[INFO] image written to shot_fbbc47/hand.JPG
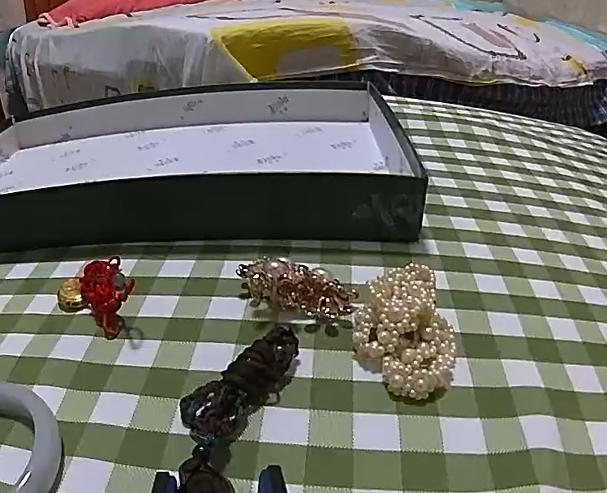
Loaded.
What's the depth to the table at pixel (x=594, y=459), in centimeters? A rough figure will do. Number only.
13
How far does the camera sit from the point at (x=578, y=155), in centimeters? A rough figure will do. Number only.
40
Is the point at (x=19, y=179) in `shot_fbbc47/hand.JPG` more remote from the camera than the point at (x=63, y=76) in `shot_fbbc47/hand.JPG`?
No.
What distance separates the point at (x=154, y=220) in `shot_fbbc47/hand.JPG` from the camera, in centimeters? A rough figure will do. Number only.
24
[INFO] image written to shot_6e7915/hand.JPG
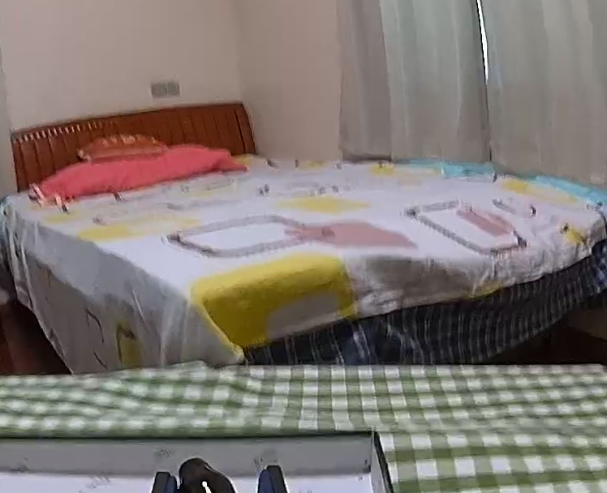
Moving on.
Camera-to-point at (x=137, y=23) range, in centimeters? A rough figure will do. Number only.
254
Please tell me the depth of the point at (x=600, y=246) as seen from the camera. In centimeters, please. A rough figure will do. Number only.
123
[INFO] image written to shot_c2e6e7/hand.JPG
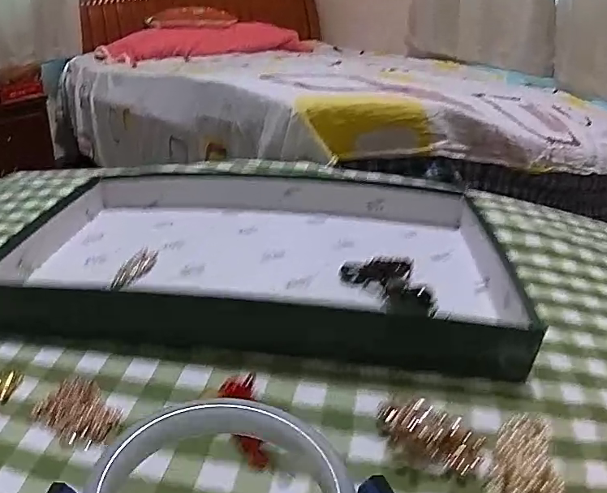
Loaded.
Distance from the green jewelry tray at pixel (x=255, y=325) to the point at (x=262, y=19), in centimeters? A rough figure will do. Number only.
283
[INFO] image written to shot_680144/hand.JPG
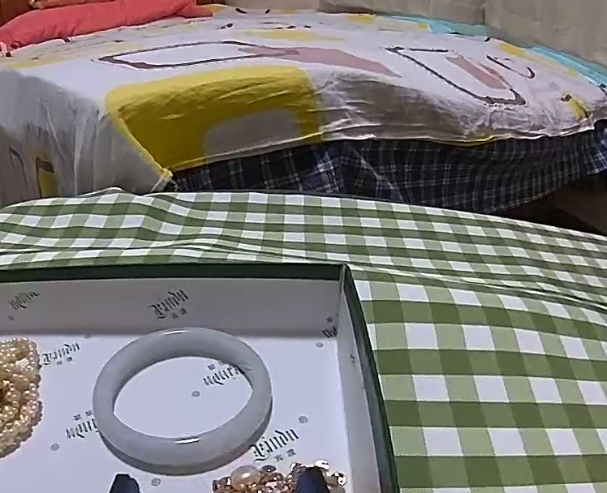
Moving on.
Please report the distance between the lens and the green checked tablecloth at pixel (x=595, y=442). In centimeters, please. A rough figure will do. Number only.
18
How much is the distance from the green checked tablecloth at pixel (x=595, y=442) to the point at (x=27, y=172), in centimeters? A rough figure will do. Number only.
74
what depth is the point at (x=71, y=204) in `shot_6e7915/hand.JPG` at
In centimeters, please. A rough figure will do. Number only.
180
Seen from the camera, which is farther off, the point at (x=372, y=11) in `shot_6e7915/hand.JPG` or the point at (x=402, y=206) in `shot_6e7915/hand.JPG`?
point at (x=372, y=11) in `shot_6e7915/hand.JPG`
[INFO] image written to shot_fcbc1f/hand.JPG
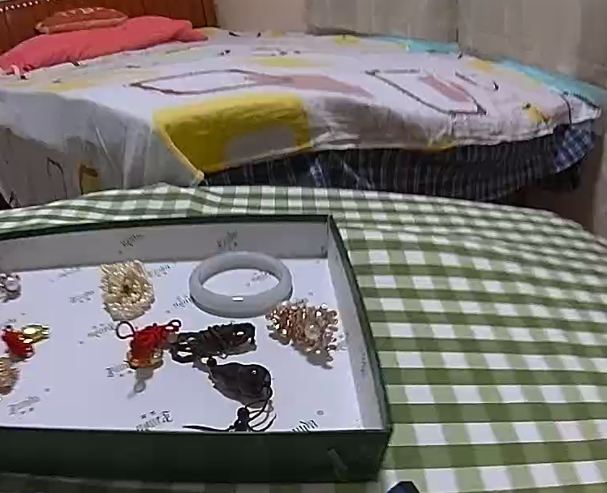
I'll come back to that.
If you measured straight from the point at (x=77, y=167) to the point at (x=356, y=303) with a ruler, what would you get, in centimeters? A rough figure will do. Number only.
64
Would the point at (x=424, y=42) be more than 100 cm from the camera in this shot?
Yes.
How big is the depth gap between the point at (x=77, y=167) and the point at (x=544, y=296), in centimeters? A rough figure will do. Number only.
39
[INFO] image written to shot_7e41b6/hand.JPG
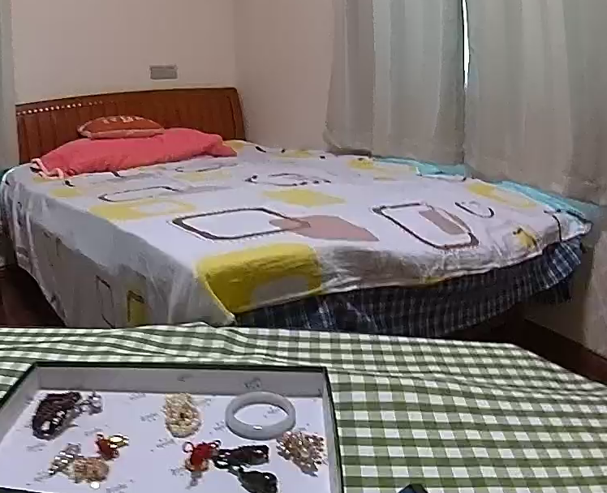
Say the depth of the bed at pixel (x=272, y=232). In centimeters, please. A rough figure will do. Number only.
92
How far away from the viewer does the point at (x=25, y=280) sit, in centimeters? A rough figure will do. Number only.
229
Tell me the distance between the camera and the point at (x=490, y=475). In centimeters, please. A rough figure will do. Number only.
40
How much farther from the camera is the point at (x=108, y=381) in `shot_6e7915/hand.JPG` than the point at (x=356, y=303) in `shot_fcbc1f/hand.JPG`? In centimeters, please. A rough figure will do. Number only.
19
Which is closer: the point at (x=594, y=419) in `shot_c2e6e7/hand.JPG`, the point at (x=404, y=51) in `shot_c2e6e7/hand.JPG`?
point at (x=594, y=419) in `shot_c2e6e7/hand.JPG`
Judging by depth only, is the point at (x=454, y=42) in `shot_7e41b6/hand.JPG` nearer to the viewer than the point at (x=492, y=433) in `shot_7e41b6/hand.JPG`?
No.
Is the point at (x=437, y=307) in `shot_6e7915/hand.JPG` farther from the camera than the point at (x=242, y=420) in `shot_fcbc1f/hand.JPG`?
Yes.
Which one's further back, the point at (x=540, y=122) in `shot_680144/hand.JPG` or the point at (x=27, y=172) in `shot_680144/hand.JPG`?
point at (x=540, y=122) in `shot_680144/hand.JPG`
